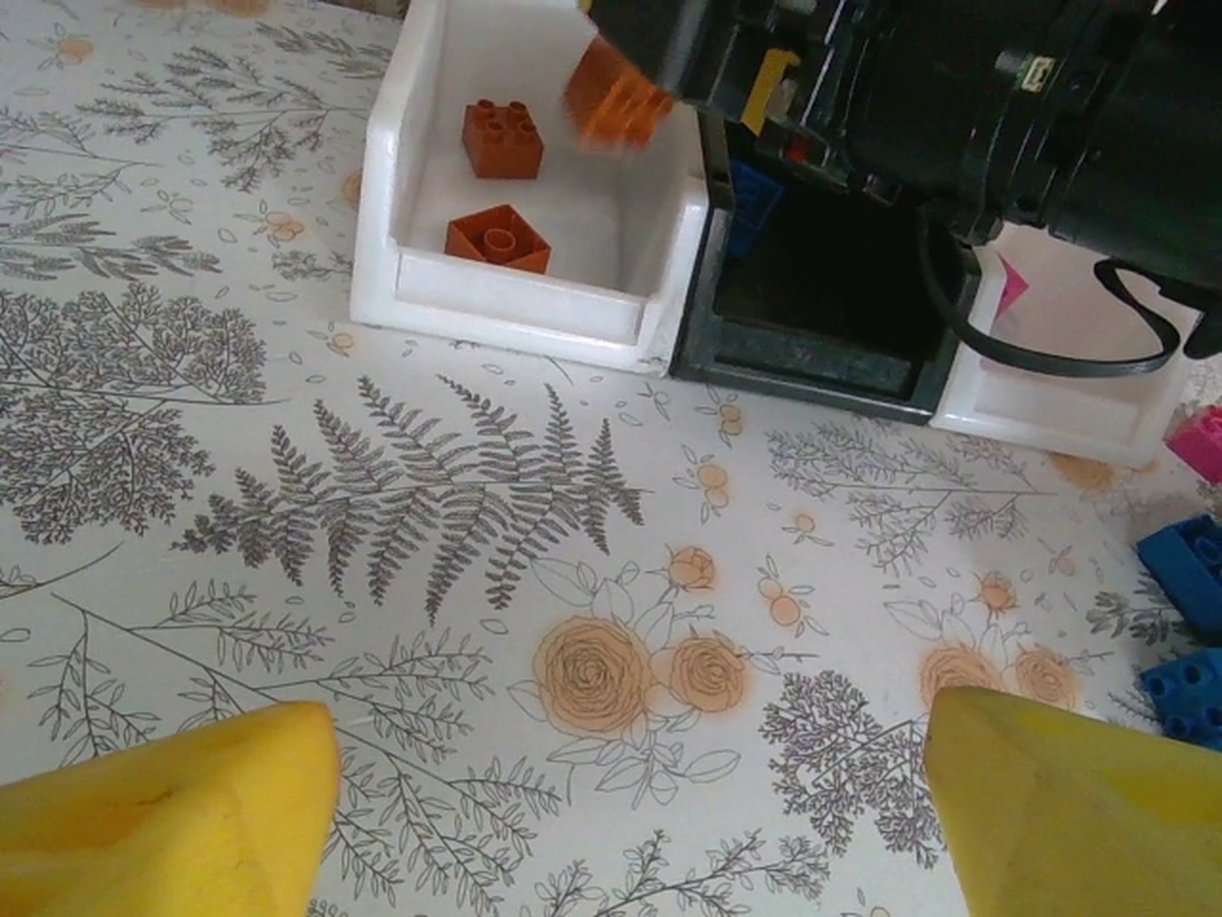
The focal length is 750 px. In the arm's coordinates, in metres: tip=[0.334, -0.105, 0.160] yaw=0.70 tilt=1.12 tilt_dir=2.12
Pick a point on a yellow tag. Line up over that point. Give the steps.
Yellow tag: at (768, 86)
Going straight down, the gripper lands at: (477, 886)
Offset right in the picture ≈ 0.039 m
Offset up in the picture ≈ 0.171 m
Picture right, in the arm's axes = (cos(yaw), sin(yaw)) = (cos(0.70), sin(0.70)) = (0.765, 0.644)
Picture up, in the arm's axes = (-sin(yaw), cos(yaw)) = (-0.644, 0.765)
Move = offset right × picture right + offset up × picture up = 0.039 × (0.765, 0.644) + 0.171 × (-0.644, 0.765) = (-0.080, 0.156) m
Target = tip + move = (0.334, -0.105) + (-0.080, 0.156) = (0.254, 0.051) m
Distance to move = √((-0.080)² + 0.156²) = 0.175 m
Already lined up (within 0.02 m)? 0.175 ≥ 0.02, so no
